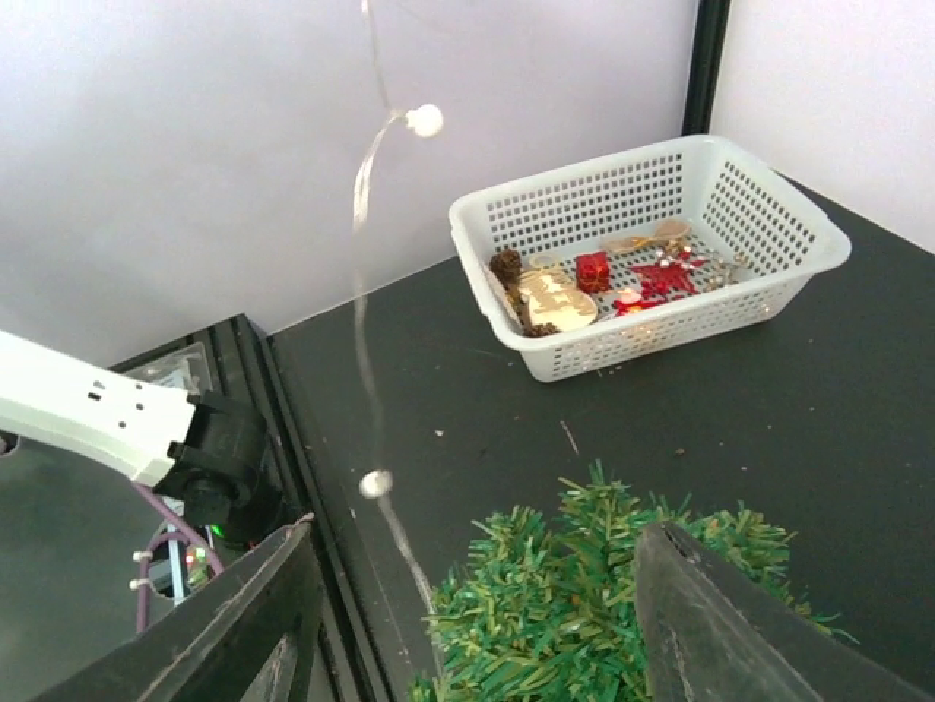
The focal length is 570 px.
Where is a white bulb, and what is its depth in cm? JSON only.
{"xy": [427, 120], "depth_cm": 70.0}
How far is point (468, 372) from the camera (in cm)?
63.3
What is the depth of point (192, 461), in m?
0.423
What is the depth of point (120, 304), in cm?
67.9
